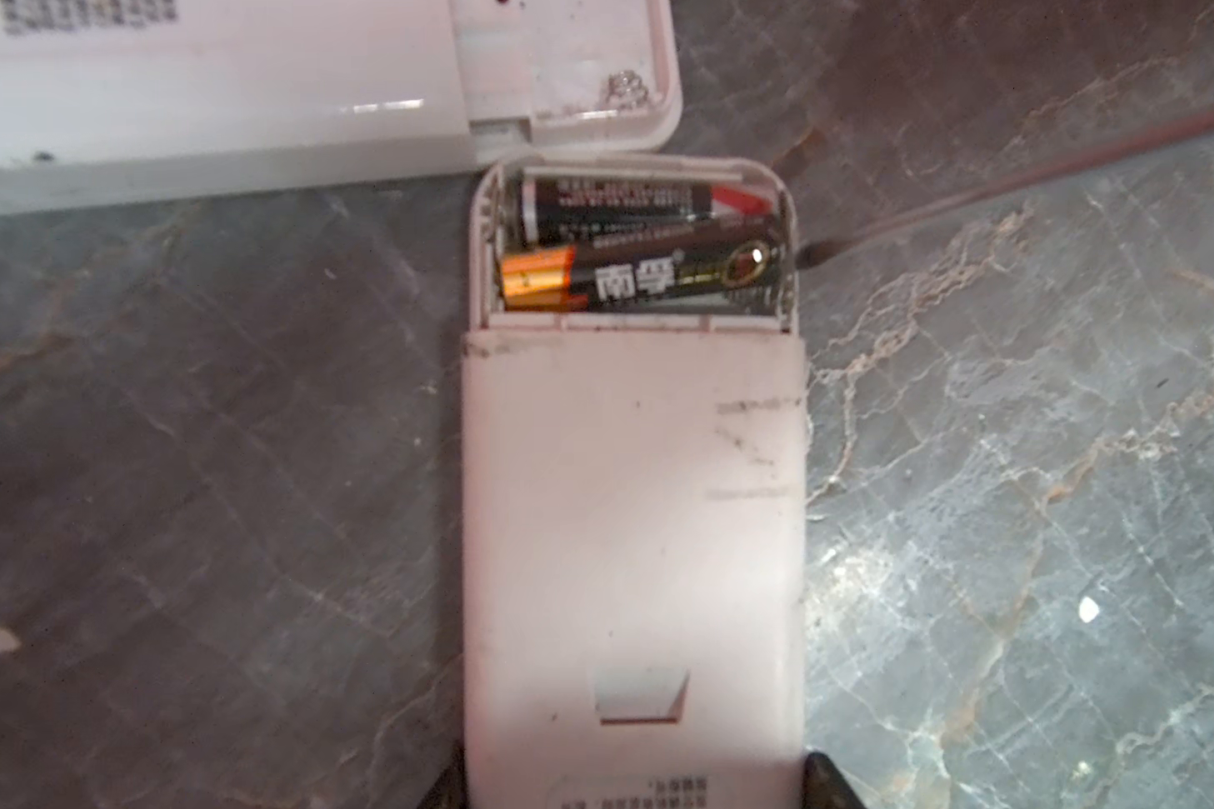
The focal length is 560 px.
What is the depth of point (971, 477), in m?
0.11
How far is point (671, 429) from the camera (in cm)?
8.5
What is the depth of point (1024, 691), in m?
0.12
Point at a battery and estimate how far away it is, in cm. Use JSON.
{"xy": [609, 273], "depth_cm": 8.7}
